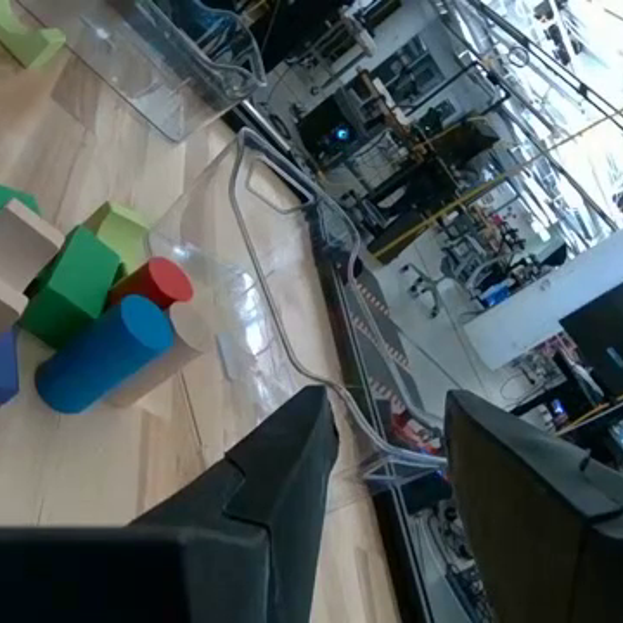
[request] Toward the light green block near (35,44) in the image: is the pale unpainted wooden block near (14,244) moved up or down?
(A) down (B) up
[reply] B
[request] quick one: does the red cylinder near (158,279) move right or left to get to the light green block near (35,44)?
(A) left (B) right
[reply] A
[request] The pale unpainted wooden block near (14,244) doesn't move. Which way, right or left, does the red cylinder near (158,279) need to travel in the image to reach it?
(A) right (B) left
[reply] B
